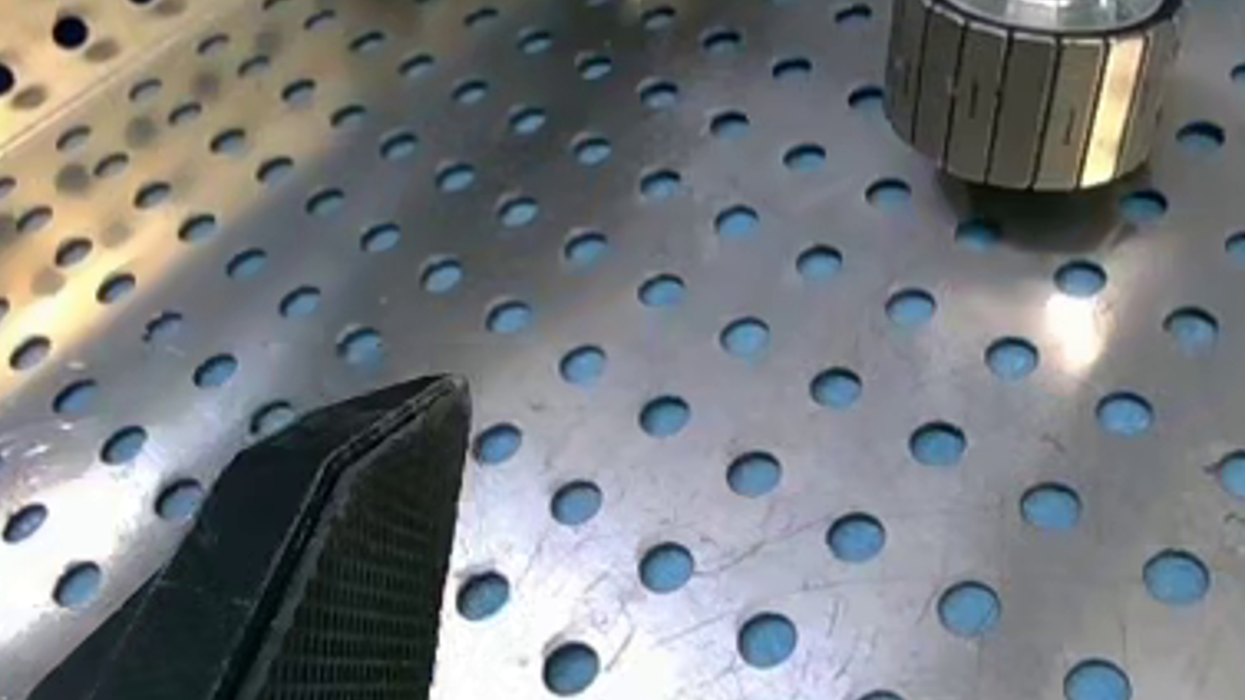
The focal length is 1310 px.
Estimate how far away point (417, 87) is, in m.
0.216
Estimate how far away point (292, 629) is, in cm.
6.7
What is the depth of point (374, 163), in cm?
20.5
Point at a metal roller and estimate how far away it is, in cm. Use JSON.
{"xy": [1035, 41], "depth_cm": 14.9}
